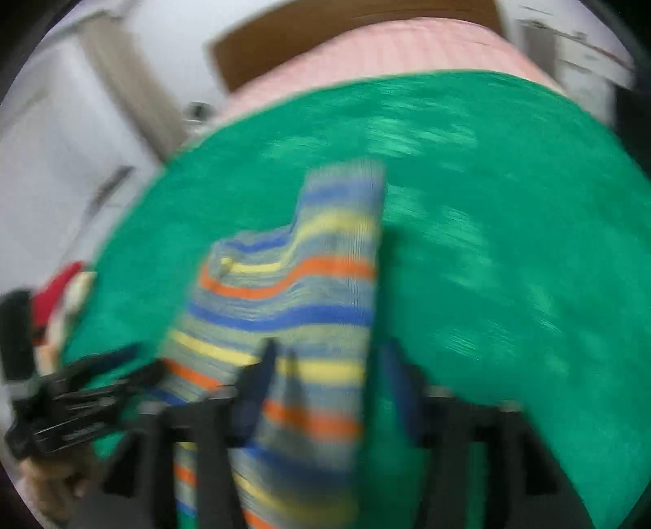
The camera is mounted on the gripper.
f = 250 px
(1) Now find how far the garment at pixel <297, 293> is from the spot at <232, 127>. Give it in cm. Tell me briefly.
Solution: Best guess: 75.4 centimeters.
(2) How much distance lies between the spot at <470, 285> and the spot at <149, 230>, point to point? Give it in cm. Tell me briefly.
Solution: I'd say 51.5 centimeters.
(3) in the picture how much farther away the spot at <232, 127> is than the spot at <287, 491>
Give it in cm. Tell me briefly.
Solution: Estimated 55.9 centimeters.
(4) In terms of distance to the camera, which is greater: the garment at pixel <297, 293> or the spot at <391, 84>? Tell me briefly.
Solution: I'd go with the spot at <391, 84>.
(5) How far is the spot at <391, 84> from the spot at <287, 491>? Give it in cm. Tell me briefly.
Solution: Estimated: 73.2 centimeters.
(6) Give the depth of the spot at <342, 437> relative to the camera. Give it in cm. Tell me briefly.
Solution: The camera is 10.4 centimeters from the spot at <342, 437>.
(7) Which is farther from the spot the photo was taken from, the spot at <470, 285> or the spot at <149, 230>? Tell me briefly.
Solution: the spot at <149, 230>
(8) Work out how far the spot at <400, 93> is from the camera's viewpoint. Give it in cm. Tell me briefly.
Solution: Close to 41.3 centimeters.
